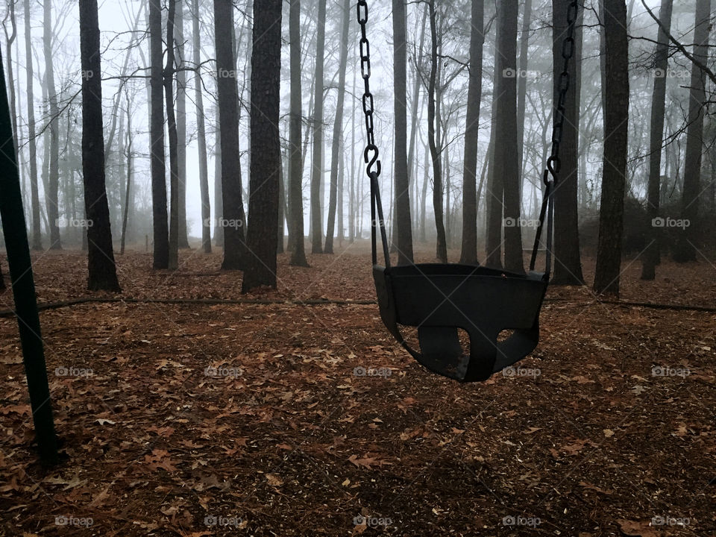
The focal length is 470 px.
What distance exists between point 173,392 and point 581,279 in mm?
7090

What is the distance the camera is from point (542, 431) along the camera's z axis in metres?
3.52

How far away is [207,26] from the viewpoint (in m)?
17.1

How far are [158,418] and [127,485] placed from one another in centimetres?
73

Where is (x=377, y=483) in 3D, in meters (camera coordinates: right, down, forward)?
(0.12, 1.36, 2.94)

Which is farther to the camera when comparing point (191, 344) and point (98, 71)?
point (98, 71)

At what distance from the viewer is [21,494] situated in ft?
8.35

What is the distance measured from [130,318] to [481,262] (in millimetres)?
10086

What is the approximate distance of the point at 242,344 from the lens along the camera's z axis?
4805 millimetres

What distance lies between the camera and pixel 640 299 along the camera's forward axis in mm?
7961

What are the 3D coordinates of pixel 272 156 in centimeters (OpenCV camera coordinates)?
(-134, -175, 733)

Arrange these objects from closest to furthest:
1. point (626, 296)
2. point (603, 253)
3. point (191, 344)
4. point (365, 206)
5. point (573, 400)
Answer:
point (573, 400), point (191, 344), point (603, 253), point (626, 296), point (365, 206)

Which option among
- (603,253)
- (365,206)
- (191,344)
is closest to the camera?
(191,344)

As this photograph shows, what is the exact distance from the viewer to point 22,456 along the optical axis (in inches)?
112

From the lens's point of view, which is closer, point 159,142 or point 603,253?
point 603,253

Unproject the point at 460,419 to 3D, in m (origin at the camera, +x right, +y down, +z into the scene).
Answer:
(0.81, 1.19, 3.68)

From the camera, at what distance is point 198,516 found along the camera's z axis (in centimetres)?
254

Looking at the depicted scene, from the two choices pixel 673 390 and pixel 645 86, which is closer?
pixel 673 390

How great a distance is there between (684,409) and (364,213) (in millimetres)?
33350

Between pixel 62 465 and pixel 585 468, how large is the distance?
3.31 metres

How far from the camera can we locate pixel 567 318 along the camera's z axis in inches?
237

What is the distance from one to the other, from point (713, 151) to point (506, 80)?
31.7 feet

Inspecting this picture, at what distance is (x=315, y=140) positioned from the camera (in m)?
14.0
